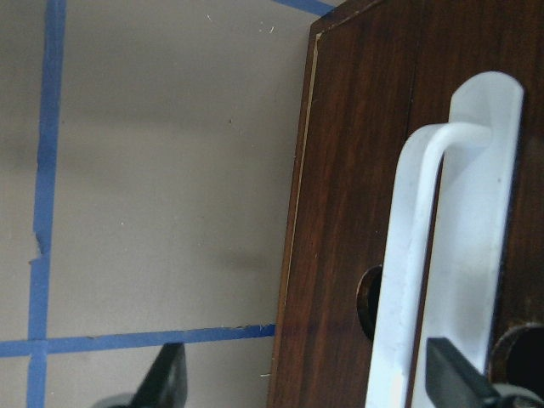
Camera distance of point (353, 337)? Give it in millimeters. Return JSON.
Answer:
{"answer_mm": 217}
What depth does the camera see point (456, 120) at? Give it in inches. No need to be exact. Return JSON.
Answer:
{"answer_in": 6}
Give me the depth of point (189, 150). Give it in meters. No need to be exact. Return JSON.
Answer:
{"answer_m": 0.26}
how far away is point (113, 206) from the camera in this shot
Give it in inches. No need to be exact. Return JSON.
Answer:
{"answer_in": 10}
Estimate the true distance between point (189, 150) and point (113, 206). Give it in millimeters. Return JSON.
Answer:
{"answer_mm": 61}
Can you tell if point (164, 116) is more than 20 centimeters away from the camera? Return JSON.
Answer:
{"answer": true}
